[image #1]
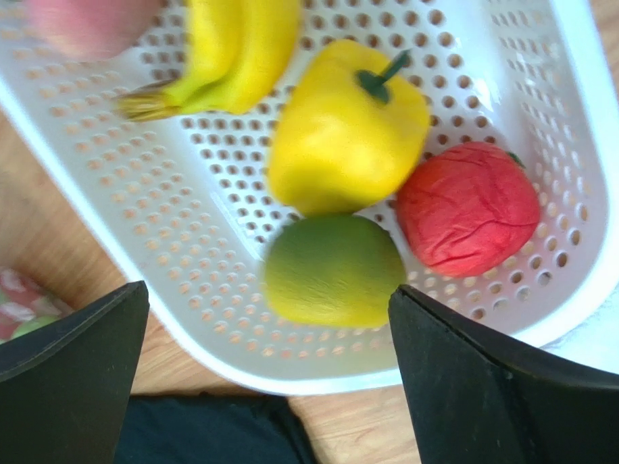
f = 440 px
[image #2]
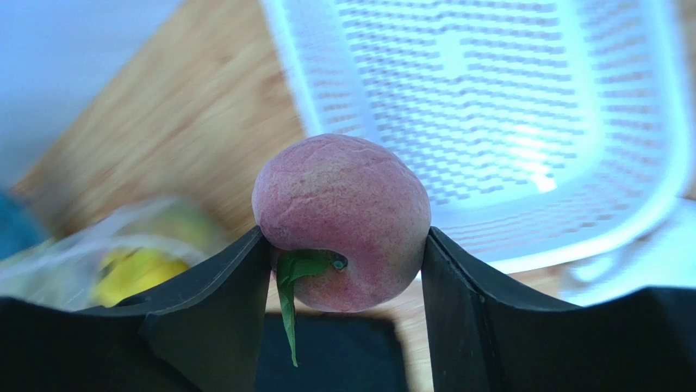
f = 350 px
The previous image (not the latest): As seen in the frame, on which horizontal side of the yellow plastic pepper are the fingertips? left
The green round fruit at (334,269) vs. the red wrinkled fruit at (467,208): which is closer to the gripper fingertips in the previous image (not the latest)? green round fruit
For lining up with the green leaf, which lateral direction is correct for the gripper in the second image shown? left
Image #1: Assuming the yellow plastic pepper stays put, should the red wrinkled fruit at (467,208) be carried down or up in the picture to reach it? up
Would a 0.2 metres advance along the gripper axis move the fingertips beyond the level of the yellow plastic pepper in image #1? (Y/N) Y
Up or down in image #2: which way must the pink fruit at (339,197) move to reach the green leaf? down
